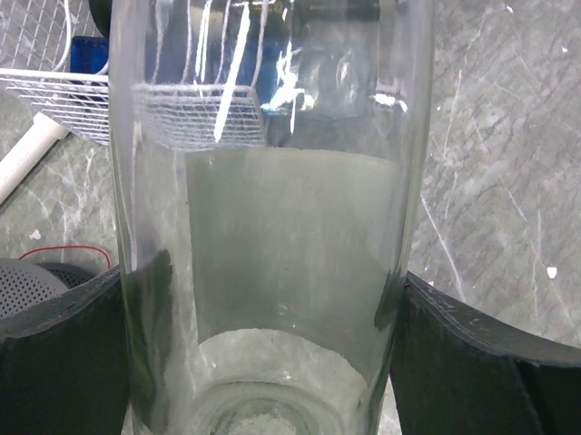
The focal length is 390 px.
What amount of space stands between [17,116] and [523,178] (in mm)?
532

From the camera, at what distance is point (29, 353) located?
0.227 feet

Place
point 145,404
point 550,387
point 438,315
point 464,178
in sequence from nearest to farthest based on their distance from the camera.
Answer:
point 550,387 < point 438,315 < point 145,404 < point 464,178

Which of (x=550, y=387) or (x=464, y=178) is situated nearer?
(x=550, y=387)

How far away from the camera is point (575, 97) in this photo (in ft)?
1.229

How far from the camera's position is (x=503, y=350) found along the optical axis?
0.068 metres

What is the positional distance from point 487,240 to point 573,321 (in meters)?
0.097

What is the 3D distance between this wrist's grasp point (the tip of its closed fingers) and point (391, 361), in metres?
0.055

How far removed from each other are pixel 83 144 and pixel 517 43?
459 mm

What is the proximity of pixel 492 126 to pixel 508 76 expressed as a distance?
0.180 feet

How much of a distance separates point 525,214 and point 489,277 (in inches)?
2.67

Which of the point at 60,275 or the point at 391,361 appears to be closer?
the point at 391,361

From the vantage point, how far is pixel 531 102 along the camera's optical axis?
0.378 m

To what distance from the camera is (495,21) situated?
39.6 cm

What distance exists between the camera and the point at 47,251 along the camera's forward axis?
0.397 m

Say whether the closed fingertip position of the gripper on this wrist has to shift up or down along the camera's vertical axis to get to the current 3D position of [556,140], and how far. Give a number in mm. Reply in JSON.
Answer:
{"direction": "up", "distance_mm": 91}

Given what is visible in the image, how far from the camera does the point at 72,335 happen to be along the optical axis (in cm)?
8.3

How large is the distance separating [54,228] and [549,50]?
1.741 feet

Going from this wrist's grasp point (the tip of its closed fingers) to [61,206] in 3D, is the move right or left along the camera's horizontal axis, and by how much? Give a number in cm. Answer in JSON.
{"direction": "left", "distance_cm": 23.2}

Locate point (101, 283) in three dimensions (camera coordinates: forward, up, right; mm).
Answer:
(109, -18, -53)

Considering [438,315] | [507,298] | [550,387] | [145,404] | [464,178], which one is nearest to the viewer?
[550,387]

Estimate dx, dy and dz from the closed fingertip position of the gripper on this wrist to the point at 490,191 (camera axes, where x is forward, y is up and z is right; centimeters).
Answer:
(21.7, 4.2, 19.5)

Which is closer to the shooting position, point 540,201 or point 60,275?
point 540,201

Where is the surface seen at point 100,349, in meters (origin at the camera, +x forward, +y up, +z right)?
(0.097, -0.033, -0.048)

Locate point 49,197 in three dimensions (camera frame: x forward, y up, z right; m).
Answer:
(0.408, 0.022, -0.256)

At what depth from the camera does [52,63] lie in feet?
1.056

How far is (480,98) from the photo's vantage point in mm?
383
